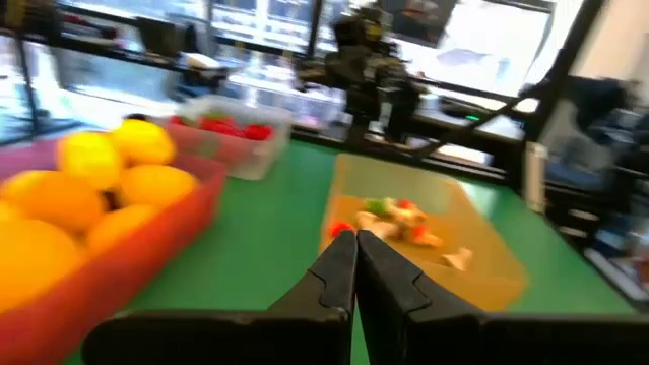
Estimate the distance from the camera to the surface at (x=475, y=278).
About 0.284 meters
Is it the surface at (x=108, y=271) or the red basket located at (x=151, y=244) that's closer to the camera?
The surface at (x=108, y=271)
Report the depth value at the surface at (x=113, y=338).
About 0.036 meters
